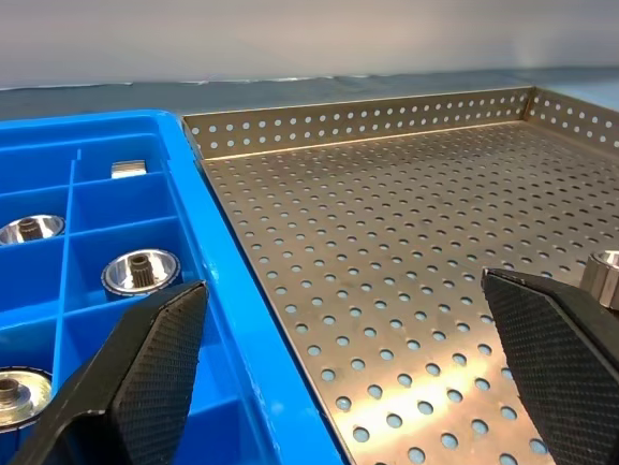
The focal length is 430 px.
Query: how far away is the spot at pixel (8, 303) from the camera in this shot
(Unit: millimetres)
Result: 200
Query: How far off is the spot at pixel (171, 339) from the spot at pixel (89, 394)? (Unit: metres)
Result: 0.021
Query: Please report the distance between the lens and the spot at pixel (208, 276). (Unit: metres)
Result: 0.146
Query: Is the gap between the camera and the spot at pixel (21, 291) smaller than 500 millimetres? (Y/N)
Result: Y.
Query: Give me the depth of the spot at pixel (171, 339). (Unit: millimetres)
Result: 81
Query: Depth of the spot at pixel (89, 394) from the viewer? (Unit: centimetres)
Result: 6.1
